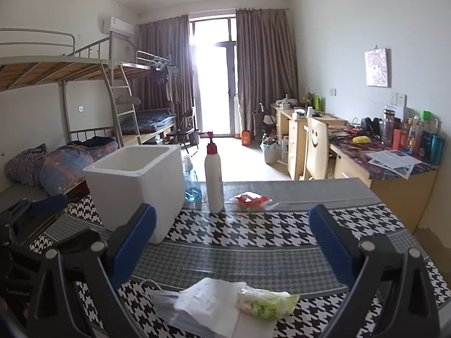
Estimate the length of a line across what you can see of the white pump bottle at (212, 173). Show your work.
Actual span ≈ 19.8 cm
Endpoints: (208, 131), (217, 213)
Span in pixels = √((217 − 208)² + (213 − 131)²) = 82 px
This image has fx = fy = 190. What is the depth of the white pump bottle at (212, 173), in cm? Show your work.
Distance from the camera = focal length × actual span ÷ span in pixels = 190 × 19.8 ÷ 82 = 45.9 cm
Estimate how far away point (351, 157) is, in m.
0.761
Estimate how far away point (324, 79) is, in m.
2.217
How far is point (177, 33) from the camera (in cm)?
339.3
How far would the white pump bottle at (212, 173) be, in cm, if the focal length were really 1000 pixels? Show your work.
Distance from the camera = focal length × actual span ÷ span in pixels = 1000 × 19.8 ÷ 82 = 241.5 cm
